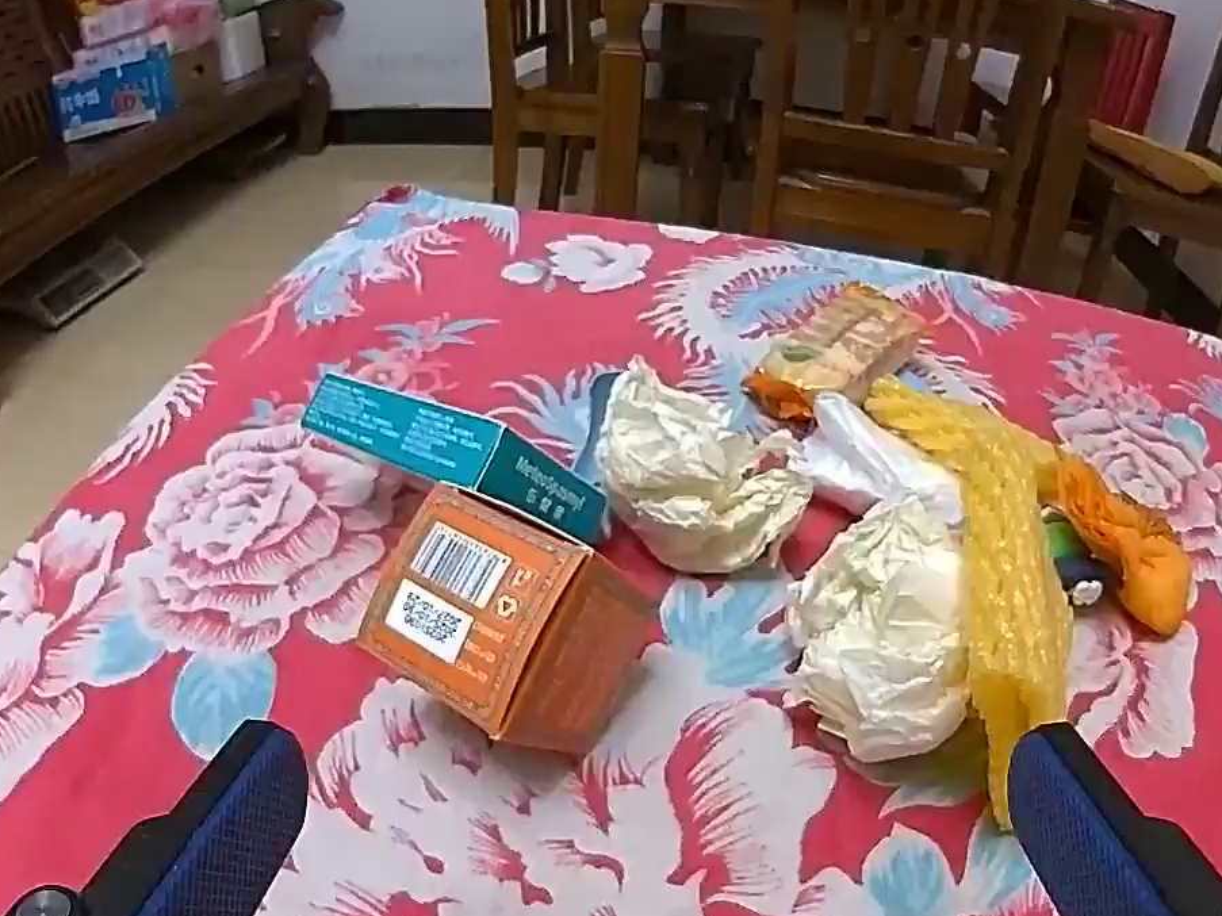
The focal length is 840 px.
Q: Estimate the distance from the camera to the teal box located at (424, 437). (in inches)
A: 8.4 in.
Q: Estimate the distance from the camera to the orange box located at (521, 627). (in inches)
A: 6.5 in.
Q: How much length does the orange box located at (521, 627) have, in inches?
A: 2.5 in.
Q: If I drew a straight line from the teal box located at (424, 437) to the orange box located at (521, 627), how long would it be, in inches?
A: 2.8 in.
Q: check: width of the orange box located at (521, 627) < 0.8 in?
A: No.
